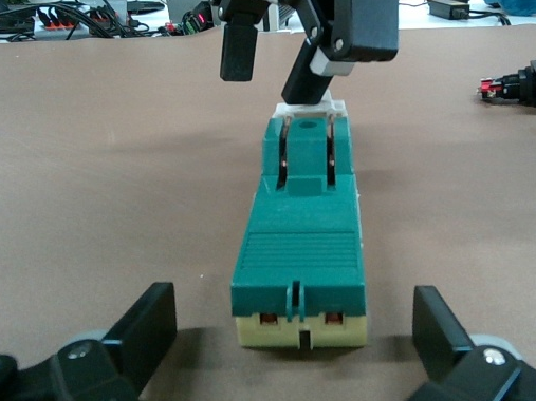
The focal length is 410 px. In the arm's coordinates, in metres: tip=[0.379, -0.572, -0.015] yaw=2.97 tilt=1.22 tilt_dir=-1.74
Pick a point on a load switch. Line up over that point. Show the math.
Load switch: pixel (301, 254)
Where the gripper would land: (294, 307)
Offset right in the image ≈ 0.005 m
Offset up in the image ≈ -0.013 m (measured parallel to the ground, though from here the point appears above the landing spot)
Image right, in the arm's axes = (cos(yaw), sin(yaw)) = (cos(2.97), sin(2.97)) = (-0.985, 0.171)
Image up, in the arm's axes = (-sin(yaw), cos(yaw)) = (-0.171, -0.985)
Move = offset right * image right + offset up * image up = 0.005 * (-0.985, 0.171) + (-0.013) * (-0.171, -0.985) = (-0.003, 0.014) m
New position = tip + move = (0.379, -0.572) + (-0.003, 0.014) = (0.376, -0.558) m
Length of the move = sqrt((-0.003)^2 + 0.014^2) = 0.014 m
Lined up to begin with (within 0.02 m)? 0.014 < 0.02, so yes
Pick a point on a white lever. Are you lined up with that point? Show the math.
White lever: pixel (314, 109)
Where the gripper would land: (294, 307)
Offset right in the image ≈ 0.010 m
Offset up in the image ≈ 0.089 m
Image right, in the arm's axes = (cos(yaw), sin(yaw)) = (cos(2.97), sin(2.97)) = (-0.985, 0.171)
Image up, in the arm's axes = (-sin(yaw), cos(yaw)) = (-0.171, -0.985)
Move = offset right * image right + offset up * image up = 0.010 * (-0.985, 0.171) + 0.089 * (-0.171, -0.985) = (-0.025, -0.086) m
New position = tip + move = (0.379, -0.572) + (-0.025, -0.086) = (0.354, -0.658) m
Length of the move = sqrt((-0.025)^2 + (-0.086)^2) = 0.090 m
Lined up (within 0.02 m)? 0.090 >= 0.02, so no
